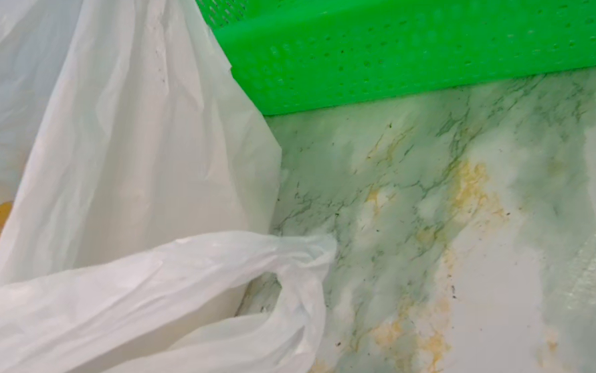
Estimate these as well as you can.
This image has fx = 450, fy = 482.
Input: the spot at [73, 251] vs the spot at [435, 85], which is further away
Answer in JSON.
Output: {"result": "spot at [435, 85]"}
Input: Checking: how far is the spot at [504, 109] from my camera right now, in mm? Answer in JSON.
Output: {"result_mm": 262}
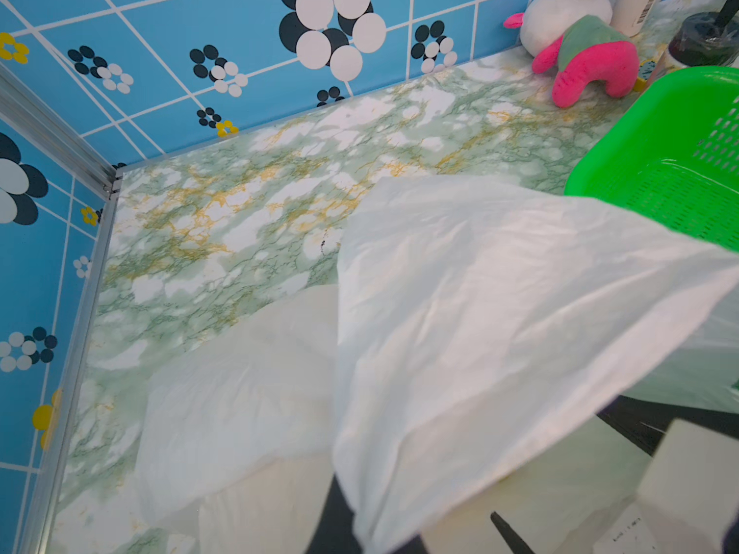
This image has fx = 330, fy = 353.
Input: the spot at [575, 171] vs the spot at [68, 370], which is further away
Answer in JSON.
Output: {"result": "spot at [68, 370]"}
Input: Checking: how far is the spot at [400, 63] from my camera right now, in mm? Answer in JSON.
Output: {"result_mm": 542}
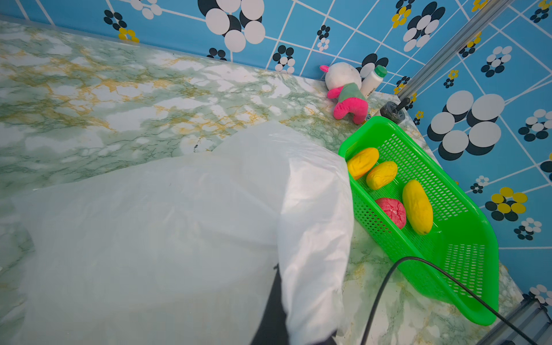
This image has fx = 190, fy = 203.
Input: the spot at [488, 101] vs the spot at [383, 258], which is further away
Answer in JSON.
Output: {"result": "spot at [488, 101]"}
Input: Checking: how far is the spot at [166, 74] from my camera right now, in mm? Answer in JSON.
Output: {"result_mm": 420}
